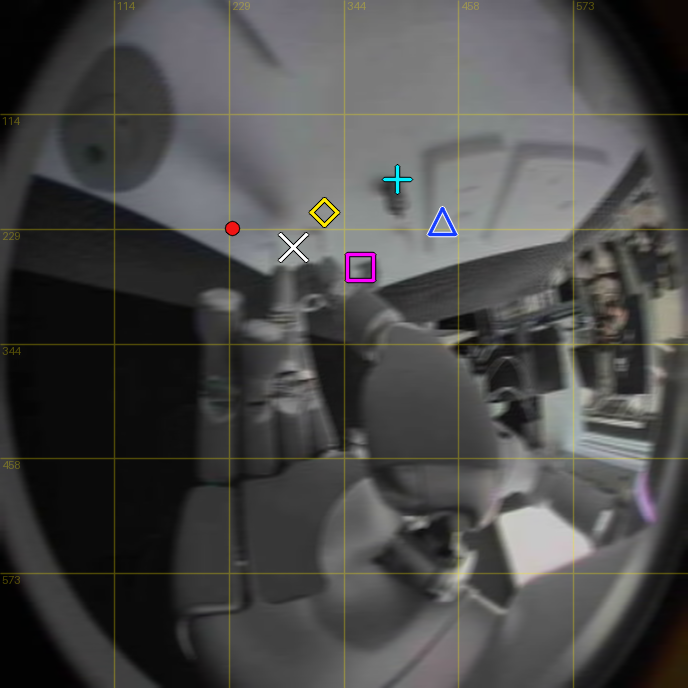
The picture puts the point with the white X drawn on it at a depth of 157 mm.
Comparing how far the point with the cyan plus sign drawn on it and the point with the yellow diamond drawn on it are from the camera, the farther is the point with the yellow diamond drawn on it.
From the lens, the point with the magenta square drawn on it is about 208 mm away.
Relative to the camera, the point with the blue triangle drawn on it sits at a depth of 138 mm.
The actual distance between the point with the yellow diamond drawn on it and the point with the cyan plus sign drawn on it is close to 53 mm.
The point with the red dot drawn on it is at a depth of 118 mm.
